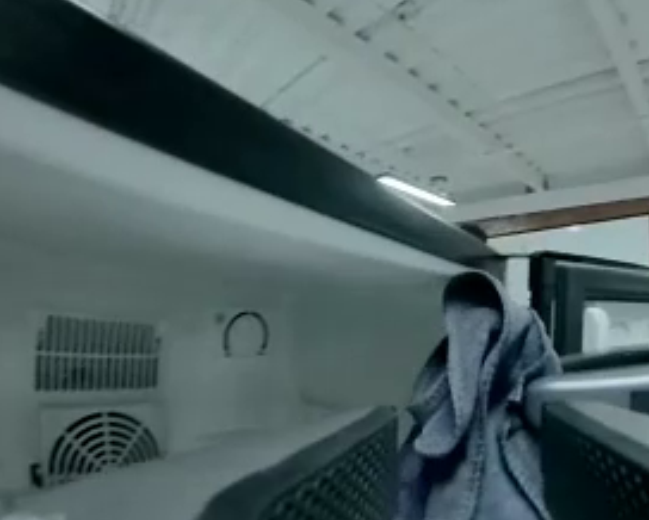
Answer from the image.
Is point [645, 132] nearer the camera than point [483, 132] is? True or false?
True
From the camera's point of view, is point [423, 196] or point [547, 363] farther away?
Point [423, 196]
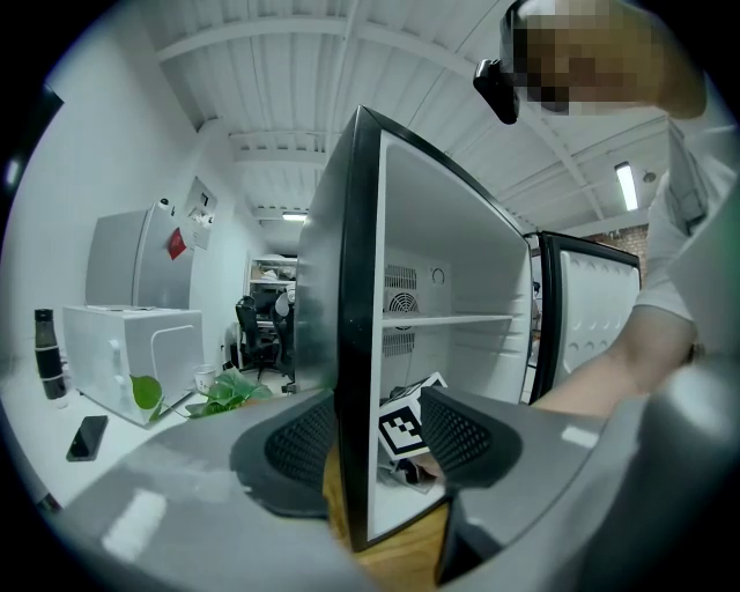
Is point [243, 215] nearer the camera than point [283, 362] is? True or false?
False
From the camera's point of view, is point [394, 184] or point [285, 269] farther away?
Point [285, 269]
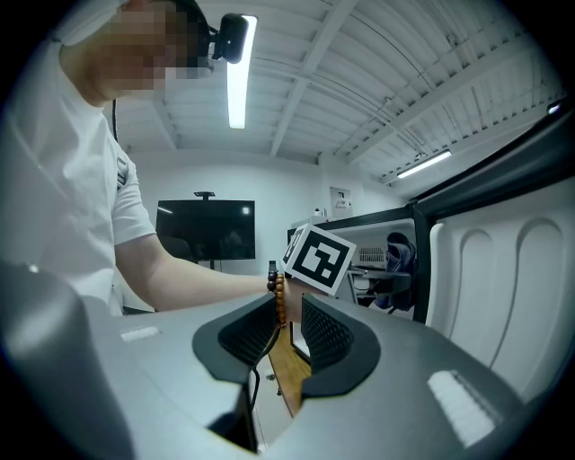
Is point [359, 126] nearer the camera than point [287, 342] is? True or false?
False
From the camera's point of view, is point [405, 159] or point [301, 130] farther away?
Point [405, 159]
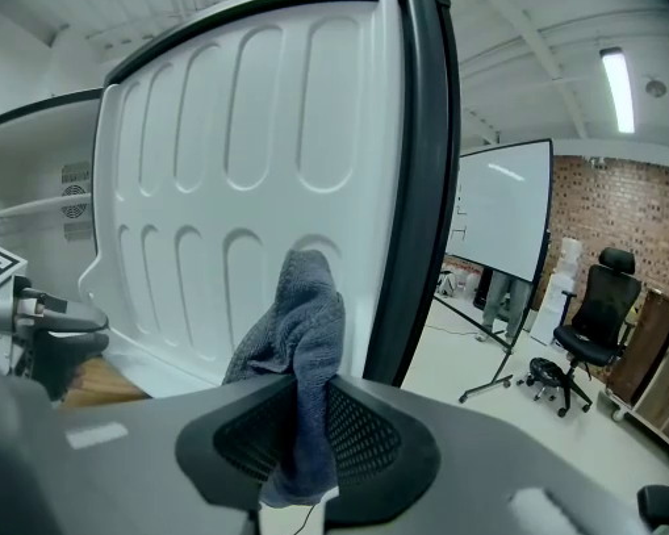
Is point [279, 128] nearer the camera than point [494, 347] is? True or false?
True
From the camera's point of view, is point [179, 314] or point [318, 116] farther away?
Point [179, 314]
